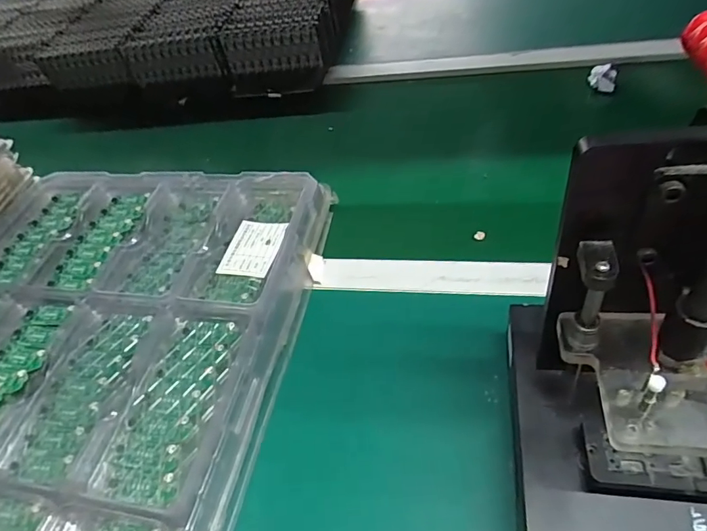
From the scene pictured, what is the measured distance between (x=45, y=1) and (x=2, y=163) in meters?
0.57

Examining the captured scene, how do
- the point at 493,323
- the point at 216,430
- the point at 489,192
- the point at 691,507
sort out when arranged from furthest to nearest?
the point at 489,192 > the point at 493,323 > the point at 216,430 > the point at 691,507

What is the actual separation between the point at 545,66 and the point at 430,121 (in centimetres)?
19.8

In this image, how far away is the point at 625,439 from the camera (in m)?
0.25

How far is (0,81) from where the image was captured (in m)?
0.94

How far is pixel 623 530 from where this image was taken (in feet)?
0.89

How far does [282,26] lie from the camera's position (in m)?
0.75

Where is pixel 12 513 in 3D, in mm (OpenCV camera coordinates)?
(-259, 188, 369)

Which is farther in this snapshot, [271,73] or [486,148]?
[271,73]

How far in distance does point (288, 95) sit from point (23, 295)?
1.622 feet

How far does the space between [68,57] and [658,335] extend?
3.112ft

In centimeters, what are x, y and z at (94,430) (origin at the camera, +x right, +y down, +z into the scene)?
(-21.5, 13.7, 40.3)

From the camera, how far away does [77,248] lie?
21.94 inches

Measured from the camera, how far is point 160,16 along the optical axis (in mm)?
858

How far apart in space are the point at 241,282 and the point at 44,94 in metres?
0.77

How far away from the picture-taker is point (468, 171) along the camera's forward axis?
624 mm

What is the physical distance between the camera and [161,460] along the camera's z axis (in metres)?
0.38

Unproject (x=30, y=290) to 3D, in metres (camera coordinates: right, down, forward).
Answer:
(-0.348, 0.027, 0.523)

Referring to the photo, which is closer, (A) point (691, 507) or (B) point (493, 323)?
(A) point (691, 507)

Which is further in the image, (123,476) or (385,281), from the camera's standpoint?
(385,281)

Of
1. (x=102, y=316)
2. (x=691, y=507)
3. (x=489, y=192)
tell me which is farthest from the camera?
(x=489, y=192)

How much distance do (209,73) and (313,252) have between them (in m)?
0.47

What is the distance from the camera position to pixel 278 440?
42.6 cm
